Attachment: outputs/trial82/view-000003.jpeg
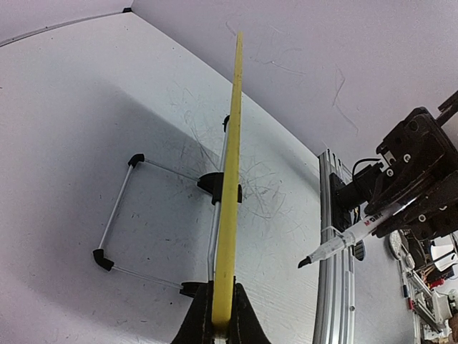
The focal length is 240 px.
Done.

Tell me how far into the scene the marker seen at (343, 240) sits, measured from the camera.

11.4 cm

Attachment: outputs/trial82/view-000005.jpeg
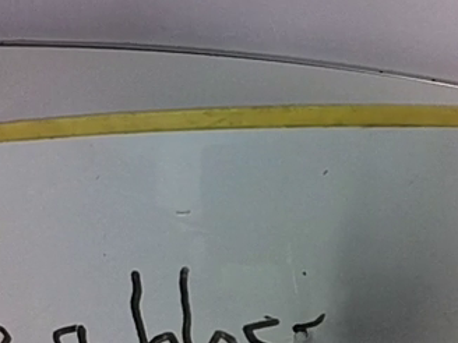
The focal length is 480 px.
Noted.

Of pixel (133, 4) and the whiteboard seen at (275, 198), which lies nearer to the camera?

the whiteboard seen at (275, 198)

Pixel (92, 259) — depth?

14.5 cm

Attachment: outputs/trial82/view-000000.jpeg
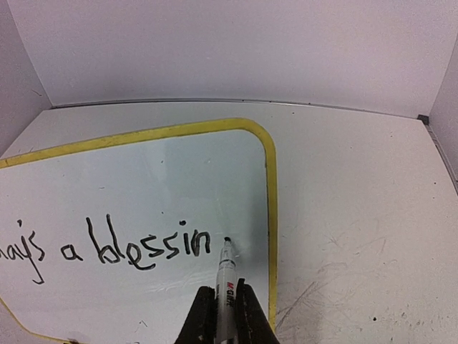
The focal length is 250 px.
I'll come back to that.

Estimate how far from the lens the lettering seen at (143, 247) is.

15.0 cm

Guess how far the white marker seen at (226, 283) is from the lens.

9.1 cm

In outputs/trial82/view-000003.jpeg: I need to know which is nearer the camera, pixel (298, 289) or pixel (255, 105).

pixel (298, 289)

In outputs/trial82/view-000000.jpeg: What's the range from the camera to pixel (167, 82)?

58.0 cm

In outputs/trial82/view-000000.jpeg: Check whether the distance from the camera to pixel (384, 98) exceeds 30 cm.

yes

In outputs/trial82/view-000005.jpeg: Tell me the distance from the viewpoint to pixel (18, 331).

15.6 cm

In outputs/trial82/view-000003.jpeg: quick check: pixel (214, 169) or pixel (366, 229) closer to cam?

pixel (366, 229)

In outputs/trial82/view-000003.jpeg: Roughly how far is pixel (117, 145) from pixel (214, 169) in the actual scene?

16.1 cm

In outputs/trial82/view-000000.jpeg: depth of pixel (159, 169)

13.5 cm

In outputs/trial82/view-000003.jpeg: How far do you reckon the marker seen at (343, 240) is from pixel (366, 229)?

1.7 cm

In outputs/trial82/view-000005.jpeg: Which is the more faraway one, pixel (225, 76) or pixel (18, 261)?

pixel (225, 76)

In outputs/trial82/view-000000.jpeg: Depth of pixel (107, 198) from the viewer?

13.8 cm

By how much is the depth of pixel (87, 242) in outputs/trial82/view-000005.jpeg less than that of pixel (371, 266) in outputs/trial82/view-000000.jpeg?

10.7 cm

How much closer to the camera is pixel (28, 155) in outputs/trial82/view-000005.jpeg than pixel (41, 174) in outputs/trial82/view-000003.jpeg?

8.4 cm

